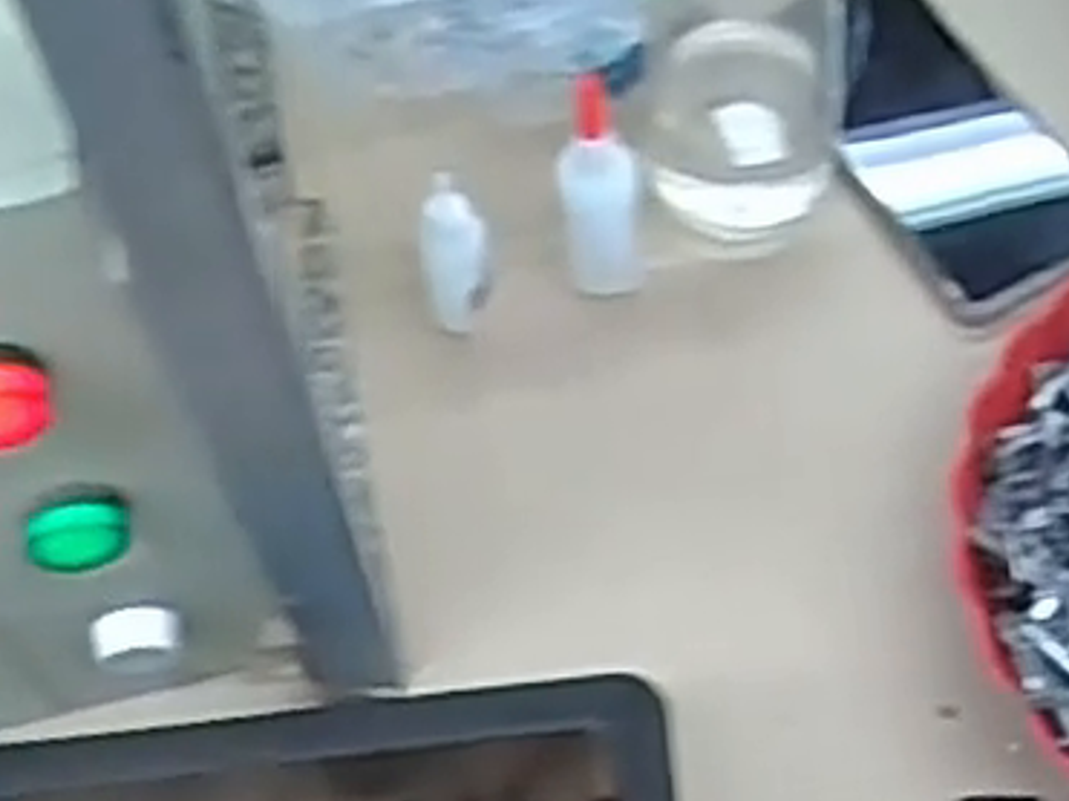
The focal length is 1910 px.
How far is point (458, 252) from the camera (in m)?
0.70
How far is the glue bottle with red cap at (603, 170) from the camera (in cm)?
70.9
